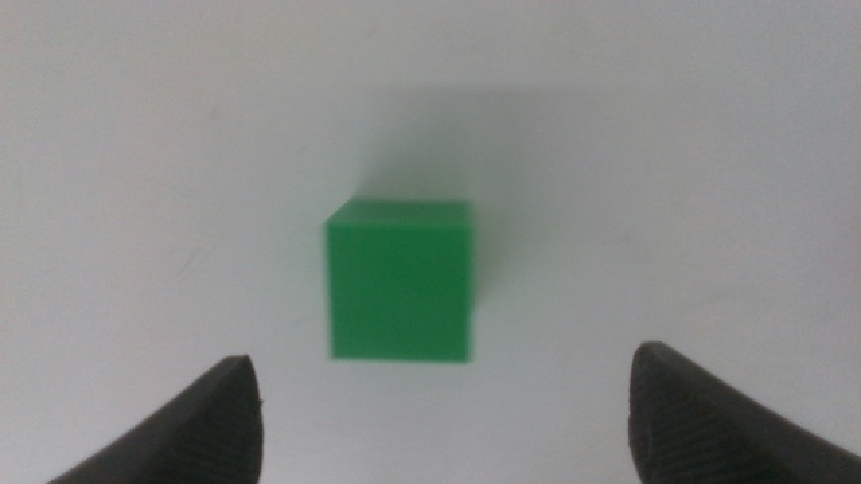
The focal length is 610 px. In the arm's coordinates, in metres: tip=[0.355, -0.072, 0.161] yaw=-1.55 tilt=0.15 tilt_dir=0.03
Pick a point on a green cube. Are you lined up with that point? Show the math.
Green cube: at (401, 281)
Spot straight below the gripper: (443, 282)
Offset right in the picture: about -0.013 m
Offset up in the picture: about 0.000 m
Picture right, in the arm's axes = (cos(yaw), sin(yaw)) = (cos(-1.55), sin(-1.55)) = (0.021, -1.000)
Picture up, in the arm's axes = (-sin(yaw), cos(yaw)) = (1.000, 0.021)
Move = offset right * picture right + offset up * picture up = -0.013 * (0.021, -1.000) + 0.000 * (1.000, 0.021) = (0.000, 0.013) m
Target = tip + move = (0.355, -0.072) + (0.000, 0.013) = (0.355, -0.059) m
Distance to move = sqrt(0.000^2 + 0.013^2) = 0.013 m
Lined up (within 0.02 m)? 0.013 < 0.02, so yes
